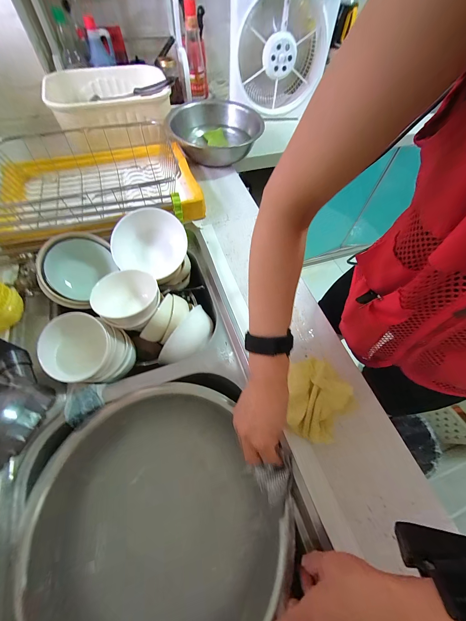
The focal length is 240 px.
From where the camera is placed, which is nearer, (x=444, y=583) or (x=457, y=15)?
(x=457, y=15)

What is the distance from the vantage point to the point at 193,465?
389mm

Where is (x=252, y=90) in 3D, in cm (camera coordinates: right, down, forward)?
(7.0, -78.3, 86.5)

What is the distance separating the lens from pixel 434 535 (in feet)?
0.80

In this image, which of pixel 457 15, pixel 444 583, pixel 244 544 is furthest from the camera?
pixel 244 544

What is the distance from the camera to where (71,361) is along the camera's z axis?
1.314ft

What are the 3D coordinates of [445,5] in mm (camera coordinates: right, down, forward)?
(131, -188, 150)

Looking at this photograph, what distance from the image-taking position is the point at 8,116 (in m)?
0.76

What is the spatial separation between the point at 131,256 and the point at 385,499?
1.982 feet

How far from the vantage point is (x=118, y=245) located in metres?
0.51

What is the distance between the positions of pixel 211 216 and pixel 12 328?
47.4 cm

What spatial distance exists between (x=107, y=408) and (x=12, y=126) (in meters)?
1.00

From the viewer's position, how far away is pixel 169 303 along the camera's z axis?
482 millimetres

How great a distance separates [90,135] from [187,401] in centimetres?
71.1

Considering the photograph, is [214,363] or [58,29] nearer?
[214,363]

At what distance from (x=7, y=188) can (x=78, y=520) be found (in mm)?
669

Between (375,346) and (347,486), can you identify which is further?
(375,346)

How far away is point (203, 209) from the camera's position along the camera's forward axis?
590 mm

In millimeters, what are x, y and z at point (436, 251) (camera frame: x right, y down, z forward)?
(188, -54, 224)

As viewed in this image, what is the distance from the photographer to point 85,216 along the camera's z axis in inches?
20.12

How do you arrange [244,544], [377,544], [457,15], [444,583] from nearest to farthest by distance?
[457,15], [444,583], [377,544], [244,544]

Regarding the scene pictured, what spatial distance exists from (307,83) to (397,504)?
4.020ft

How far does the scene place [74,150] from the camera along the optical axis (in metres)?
0.66
